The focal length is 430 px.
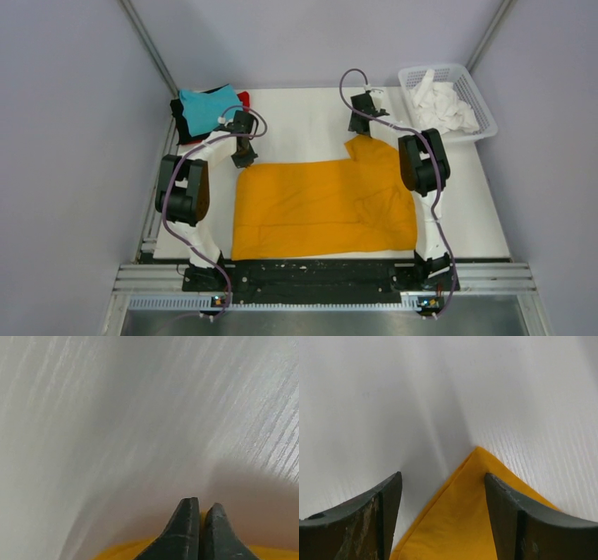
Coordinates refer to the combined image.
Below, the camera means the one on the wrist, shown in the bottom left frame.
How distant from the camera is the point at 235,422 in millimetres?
155

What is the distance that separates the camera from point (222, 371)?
0.148m

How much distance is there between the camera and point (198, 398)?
0.153 metres

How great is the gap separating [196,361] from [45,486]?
3.08 inches

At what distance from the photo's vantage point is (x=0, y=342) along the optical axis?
0.502ft

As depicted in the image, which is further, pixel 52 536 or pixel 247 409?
pixel 52 536

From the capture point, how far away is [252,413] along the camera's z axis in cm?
15.3

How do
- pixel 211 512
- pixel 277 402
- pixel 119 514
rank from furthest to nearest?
1. pixel 119 514
2. pixel 277 402
3. pixel 211 512

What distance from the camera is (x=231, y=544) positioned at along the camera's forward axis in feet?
0.330

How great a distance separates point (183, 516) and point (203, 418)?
44 mm

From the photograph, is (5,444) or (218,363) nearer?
(218,363)

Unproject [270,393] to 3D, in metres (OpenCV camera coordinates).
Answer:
(0.044, -0.020, 0.150)

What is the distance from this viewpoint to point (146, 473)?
0.551ft

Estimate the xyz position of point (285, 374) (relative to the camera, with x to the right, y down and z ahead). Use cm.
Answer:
(4.8, -2.6, 14.6)

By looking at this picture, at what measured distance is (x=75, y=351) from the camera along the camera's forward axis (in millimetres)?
151

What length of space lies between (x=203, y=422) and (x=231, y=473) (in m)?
0.024

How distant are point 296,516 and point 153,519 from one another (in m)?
0.059

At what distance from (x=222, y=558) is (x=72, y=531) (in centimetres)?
10.4

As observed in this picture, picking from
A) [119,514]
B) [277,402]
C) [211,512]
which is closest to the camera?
[211,512]

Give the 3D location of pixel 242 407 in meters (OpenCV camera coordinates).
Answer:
(0.034, -0.015, 0.153)

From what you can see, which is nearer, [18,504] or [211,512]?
[211,512]

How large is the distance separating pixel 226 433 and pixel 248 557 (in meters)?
0.072

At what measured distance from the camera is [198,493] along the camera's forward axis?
16.9 centimetres
